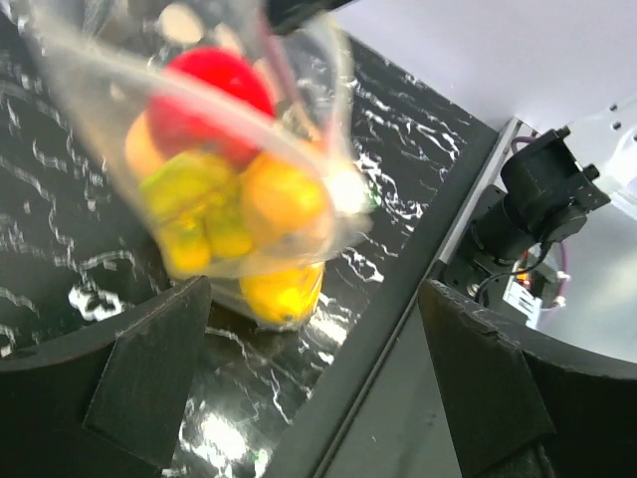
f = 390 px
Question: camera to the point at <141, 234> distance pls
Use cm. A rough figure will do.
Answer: Roughly 35 cm

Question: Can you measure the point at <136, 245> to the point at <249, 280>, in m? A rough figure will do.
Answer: Roughly 0.14 m

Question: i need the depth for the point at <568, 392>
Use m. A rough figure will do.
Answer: Roughly 0.06 m

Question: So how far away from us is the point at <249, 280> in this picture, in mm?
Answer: Roughly 267 mm

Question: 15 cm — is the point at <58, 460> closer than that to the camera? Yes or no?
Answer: Yes

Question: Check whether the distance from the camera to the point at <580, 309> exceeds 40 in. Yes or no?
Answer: No

